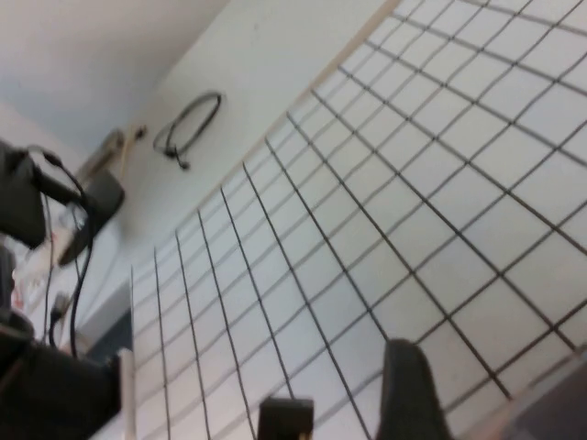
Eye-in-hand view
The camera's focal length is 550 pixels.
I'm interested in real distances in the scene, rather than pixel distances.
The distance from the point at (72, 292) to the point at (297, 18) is 50 cm.
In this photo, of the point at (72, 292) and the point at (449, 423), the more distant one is the point at (72, 292).
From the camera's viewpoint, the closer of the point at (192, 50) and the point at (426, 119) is the point at (426, 119).
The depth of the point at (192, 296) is 57 cm.
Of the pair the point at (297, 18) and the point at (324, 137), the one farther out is the point at (297, 18).
